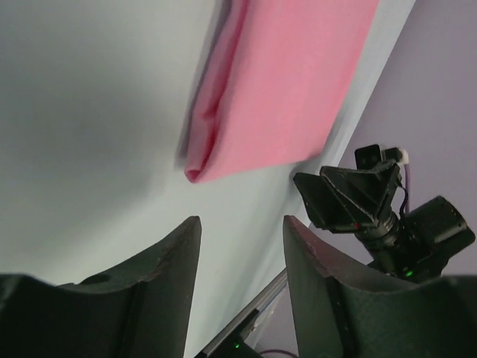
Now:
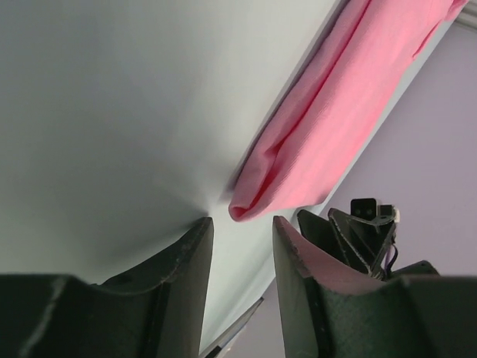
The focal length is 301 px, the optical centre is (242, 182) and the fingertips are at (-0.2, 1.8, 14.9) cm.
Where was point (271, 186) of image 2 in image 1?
[215, 148]
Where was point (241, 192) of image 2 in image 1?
[191, 155]
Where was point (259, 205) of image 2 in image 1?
[208, 166]
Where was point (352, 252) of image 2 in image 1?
[352, 205]
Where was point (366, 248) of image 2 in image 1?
[367, 198]
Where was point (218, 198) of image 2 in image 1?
[172, 164]
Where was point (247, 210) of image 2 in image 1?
[200, 172]
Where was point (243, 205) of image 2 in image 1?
[195, 167]
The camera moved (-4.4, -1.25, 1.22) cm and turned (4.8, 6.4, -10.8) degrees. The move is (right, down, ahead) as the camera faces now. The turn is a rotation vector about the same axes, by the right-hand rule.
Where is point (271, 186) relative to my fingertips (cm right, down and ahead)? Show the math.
In image 1: (215, 148)
Lens distortion: small
With the camera's turn undone = (215, 148) rotated by (-4.8, -6.4, 10.8) degrees = (186, 165)
Disparity in x = 186 − 271 = -85 px
Pixels from centre = 186 − 242 = -56 px
Depth = (focal length × move right − pixels from centre × move ahead) / disparity = (301 × (-4.4) − (-56) × 1.22) / (-85) = (-1324.4 − (-68.32)) / (-85) = -1256.08 / (-85) = 14.8 cm
Right of the camera = (x − centre x) × depth / focal length = (271 − 242) × 14.8 / 301 = 1.4 cm
Down from the camera = (y − centre y) × depth / focal length = (186 − 182) × 14.8 / 301 = 0.2 cm
Offset = (right, down, depth) − fingertips = (1.4, 0.2, 14.8) − (-0.2, 1.8, 14.9) = (1.6, -1.6, -0.1) cm
Would the fingertips close on that exact spot? maybe
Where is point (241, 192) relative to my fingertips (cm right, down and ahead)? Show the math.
In image 1: (191, 155)
Lens distortion: small
With the camera's turn undone = (191, 155) rotated by (-4.8, -6.4, 10.8) degrees = (160, 167)
Disparity in x = 160 − 241 = -81 px
Pixels from centre = 160 − 242 = -82 px
Depth = (focal length × move right − pixels from centre × move ahead) / disparity = (301 × (-4.4) − (-82) × 1.22) / (-81) = (-1324.4 − (-100.04)) / (-81) = -1224.36 / (-81) = 15.1 cm
Right of the camera = (x − centre x) × depth / focal length = (241 − 242) × 15.1 / 301 = -0.1 cm
Down from the camera = (y − centre y) × depth / focal length = (192 − 182) × 15.1 / 301 = 0.5 cm
Offset = (right, down, depth) − fingertips = (-0.1, 0.5, 15.1) − (-0.2, 1.8, 14.9) = (0.1, -1.3, 0.2) cm
Would the fingertips close on that exact spot? maybe
